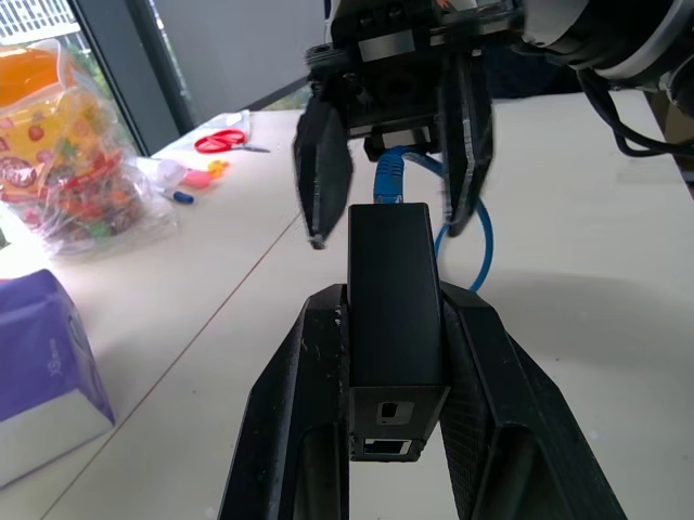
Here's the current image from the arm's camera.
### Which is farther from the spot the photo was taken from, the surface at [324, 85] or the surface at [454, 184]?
surface at [324, 85]

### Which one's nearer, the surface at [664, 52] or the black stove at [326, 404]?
not in frame

